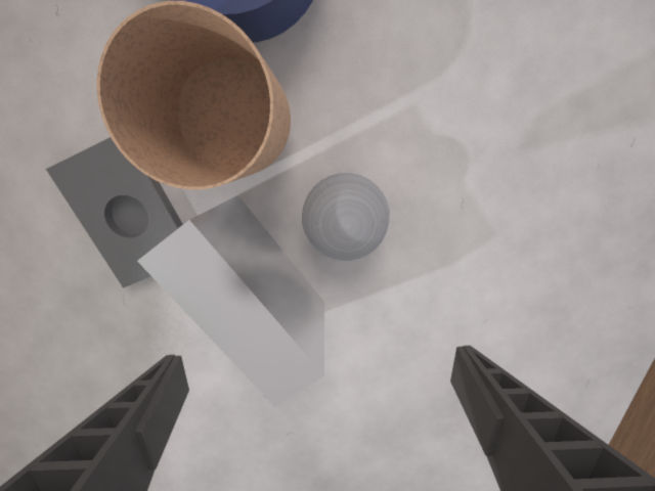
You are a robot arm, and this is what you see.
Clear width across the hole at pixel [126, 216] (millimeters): 31 mm
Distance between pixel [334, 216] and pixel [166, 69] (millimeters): 127 mm
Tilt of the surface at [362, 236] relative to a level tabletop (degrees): 24 deg
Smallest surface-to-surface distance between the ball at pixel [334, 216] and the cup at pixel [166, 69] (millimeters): 31 mm
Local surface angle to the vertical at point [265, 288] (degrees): 0 deg
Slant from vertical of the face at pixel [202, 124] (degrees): 90 deg
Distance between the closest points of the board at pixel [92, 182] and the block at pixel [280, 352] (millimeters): 14 mm
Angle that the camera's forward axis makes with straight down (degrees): 16 deg
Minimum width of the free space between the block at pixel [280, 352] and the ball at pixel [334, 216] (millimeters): 26 mm
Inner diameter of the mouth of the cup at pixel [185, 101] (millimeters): 75 mm
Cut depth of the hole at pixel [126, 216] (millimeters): 9 mm
